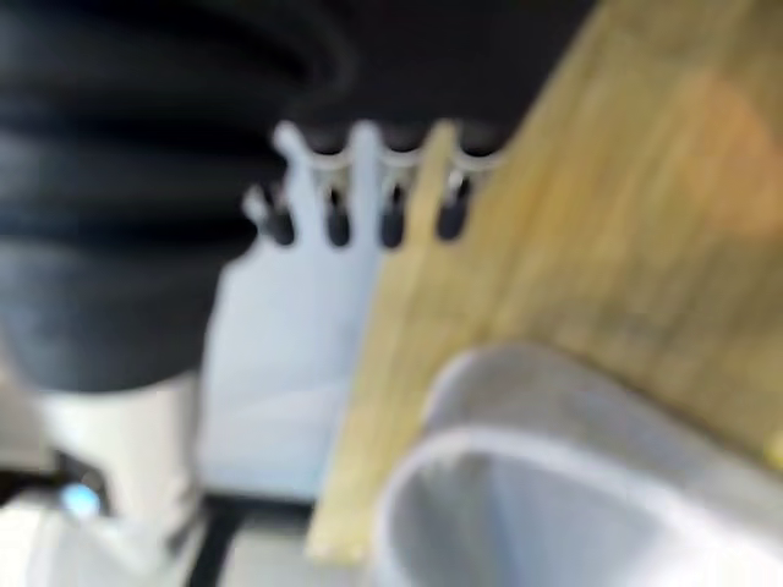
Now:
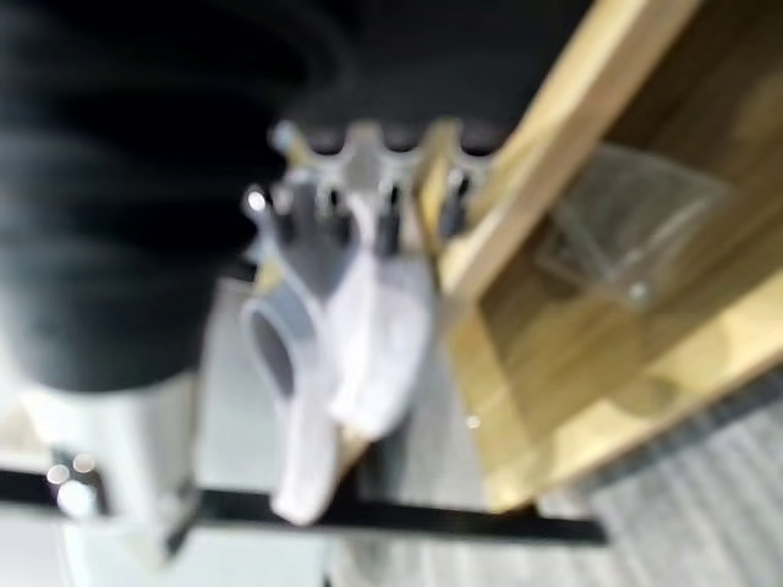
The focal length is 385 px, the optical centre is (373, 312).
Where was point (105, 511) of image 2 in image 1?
moved
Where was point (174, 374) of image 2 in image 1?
on the gripper
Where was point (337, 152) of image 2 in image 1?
on the gripper
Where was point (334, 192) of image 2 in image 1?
on the gripper
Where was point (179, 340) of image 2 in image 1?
on the gripper
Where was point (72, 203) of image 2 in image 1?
on the gripper
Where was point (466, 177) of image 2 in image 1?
on the gripper
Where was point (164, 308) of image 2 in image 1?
on the gripper
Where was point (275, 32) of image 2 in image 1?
on the gripper
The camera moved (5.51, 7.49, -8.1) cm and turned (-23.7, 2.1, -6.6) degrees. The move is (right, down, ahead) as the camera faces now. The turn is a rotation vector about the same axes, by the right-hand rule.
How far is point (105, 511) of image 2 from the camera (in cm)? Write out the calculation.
In image 1: it moved, so can't triangulate
Depth by eye: about 12.9 cm
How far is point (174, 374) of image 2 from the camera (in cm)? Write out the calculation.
In image 1: it moves with the camera, so can't triangulate
Depth by eye: about 9.7 cm
